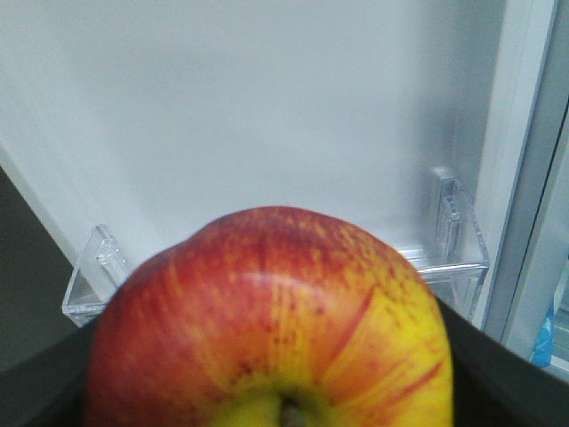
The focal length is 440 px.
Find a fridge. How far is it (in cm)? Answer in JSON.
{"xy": [404, 119], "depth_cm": 32.1}
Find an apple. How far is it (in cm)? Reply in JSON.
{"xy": [281, 318], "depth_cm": 7.3}
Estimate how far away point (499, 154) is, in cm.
23.7
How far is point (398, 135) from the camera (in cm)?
33.0
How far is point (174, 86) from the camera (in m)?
0.31
